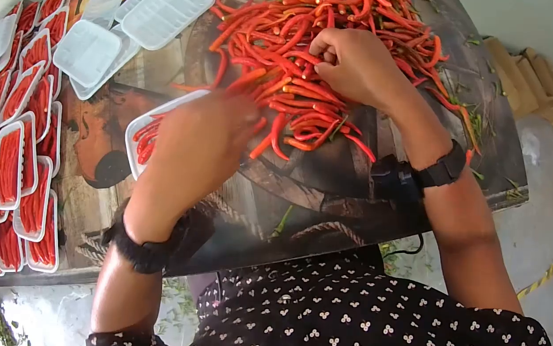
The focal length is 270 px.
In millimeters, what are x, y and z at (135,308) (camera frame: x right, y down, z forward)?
(-133, 126, 209)

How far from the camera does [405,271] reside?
997mm

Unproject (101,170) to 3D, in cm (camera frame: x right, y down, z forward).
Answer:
(-24.8, -1.1, 33.3)

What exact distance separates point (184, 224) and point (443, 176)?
260 mm

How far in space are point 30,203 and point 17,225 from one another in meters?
0.052

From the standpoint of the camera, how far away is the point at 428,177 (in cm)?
24.8

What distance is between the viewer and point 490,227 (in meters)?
0.227

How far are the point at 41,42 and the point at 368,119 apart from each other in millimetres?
602

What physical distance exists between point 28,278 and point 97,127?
0.317 metres

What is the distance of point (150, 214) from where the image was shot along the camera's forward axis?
0.193 meters

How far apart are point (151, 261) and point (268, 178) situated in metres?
0.170

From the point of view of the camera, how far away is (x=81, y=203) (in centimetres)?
32.9

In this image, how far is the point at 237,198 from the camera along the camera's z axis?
1.069 ft

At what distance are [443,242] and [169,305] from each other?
1.051 m

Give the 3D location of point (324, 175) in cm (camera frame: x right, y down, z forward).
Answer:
(5.8, 0.2, 32.8)

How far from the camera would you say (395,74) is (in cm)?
23.0

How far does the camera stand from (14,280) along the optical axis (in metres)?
0.313

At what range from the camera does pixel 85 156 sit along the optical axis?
335 mm
